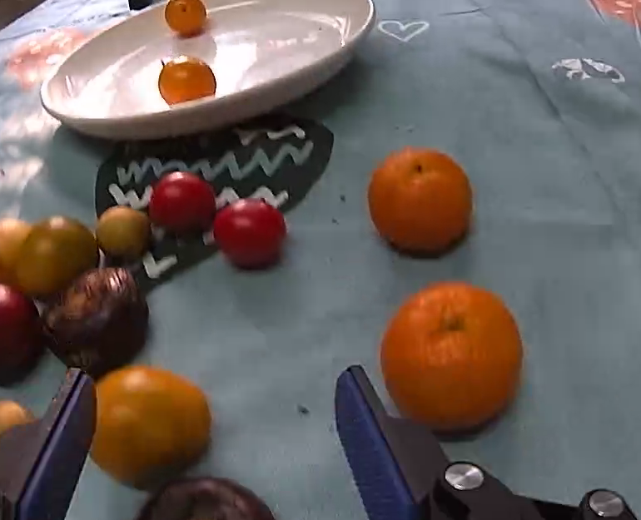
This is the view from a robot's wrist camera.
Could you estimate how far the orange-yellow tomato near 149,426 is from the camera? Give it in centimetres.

13.9 cm.

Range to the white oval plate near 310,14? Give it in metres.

0.395 m.

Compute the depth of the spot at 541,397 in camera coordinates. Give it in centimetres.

15.8 cm.

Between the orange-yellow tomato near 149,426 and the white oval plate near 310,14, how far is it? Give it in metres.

0.364 m.

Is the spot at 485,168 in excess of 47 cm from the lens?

No.

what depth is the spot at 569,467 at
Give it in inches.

5.5 in.

